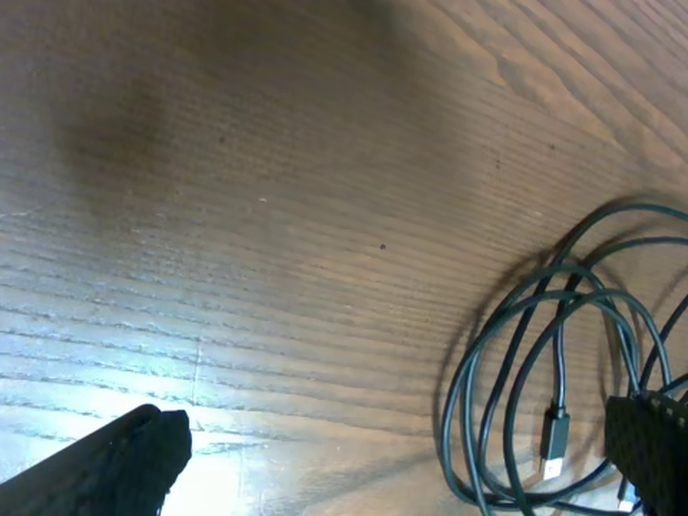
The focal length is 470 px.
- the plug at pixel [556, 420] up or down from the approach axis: Down.
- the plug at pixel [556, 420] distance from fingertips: 209 millimeters.
